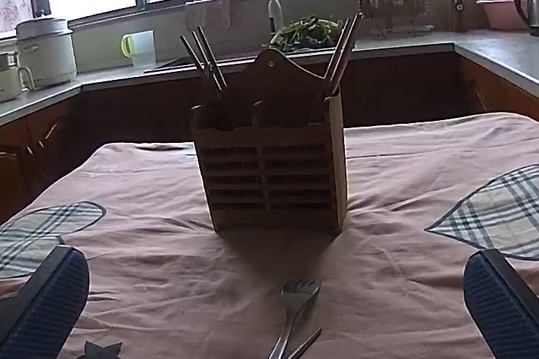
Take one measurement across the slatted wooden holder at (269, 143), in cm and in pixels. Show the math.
Real size: about 18.8 cm
Opposite edges: (262, 52), (273, 227)
Apparent size = sqrt((273 - 262)^2 + (227 - 52)^2) = 175 px
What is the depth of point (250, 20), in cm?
204.4
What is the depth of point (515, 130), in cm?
62.3
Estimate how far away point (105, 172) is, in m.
0.714
